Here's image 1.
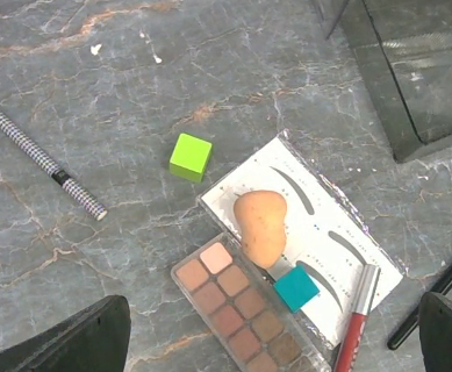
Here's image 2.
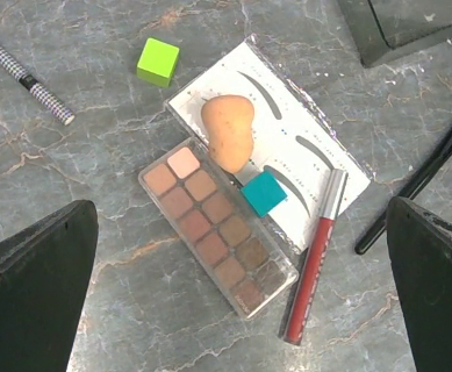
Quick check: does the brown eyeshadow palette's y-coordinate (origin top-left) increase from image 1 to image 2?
No

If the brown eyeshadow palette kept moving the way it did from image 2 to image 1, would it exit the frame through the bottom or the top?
The bottom

